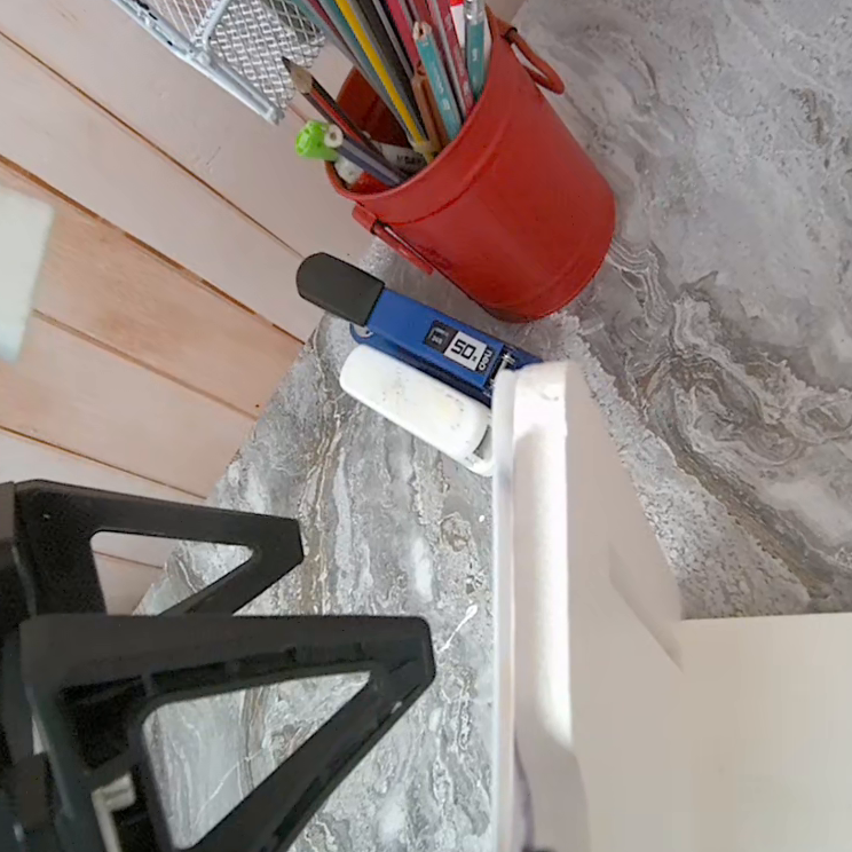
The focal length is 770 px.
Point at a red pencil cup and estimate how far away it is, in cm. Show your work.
Location: (503, 218)
Opposite edges: (414, 262), (568, 130)
Apparent size = √((568 − 414)² + (262 − 130)²) = 203 px
Actual size ≈ 8.9 cm
Depth = focal length × actual size / apparent size = 770 × 8.9 / 203 = 33.8 cm
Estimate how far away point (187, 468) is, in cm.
57.8
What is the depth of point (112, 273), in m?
0.48
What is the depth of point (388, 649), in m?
0.18
